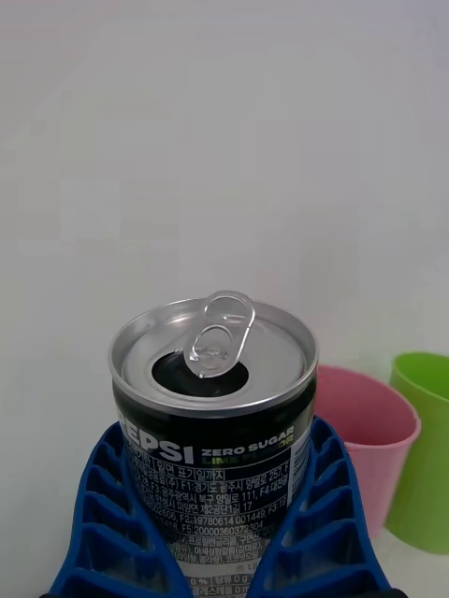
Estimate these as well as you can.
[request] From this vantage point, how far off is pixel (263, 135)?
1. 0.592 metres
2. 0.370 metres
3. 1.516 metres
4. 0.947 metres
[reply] 2
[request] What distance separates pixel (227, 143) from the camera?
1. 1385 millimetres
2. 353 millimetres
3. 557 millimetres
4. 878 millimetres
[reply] 2
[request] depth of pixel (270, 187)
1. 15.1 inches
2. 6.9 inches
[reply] 1
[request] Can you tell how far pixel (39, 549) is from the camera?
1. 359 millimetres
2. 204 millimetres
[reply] 1
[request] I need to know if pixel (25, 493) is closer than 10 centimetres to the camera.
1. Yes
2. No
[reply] 2
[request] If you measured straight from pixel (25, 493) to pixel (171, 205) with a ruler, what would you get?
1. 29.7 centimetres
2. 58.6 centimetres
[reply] 1
